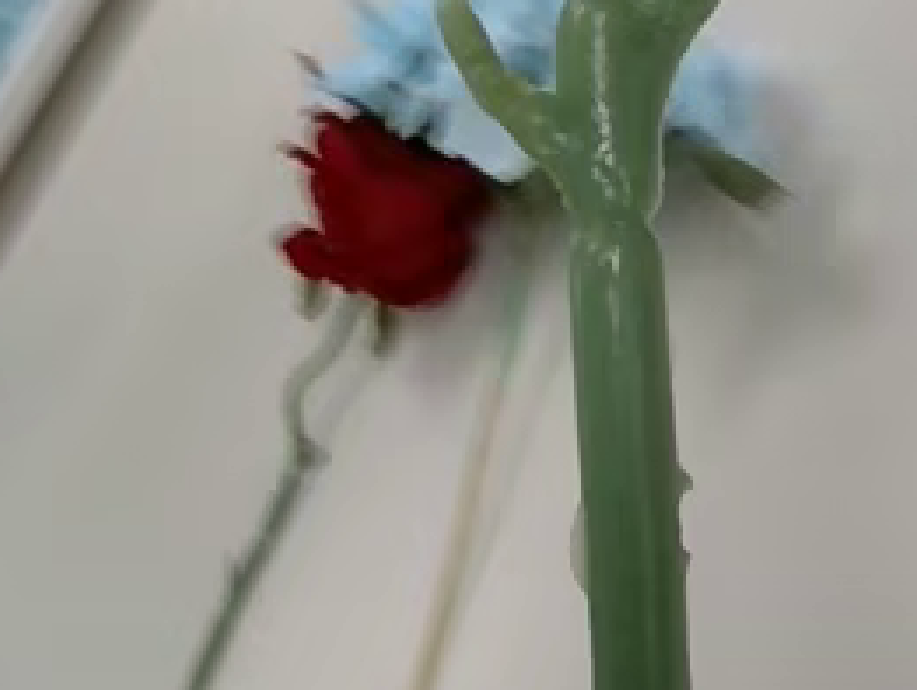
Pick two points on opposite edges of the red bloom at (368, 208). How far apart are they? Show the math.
Actual span ~ 6.6 cm
Edges: (309, 190), (473, 242)
Span in pixels = sqrt((473 - 309)**2 + (242 - 190)**2) = 172 px
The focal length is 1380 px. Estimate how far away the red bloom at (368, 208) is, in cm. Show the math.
Distance = focal length * actual span / span in pixels = 1380 * 6.6 / 172 = 53.0 cm
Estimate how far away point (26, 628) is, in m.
0.64
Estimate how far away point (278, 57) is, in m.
0.69
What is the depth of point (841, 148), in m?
0.48
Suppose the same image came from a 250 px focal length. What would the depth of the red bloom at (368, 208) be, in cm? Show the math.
Distance = focal length * actual span / span in pixels = 250 * 6.6 / 172 = 9.6 cm
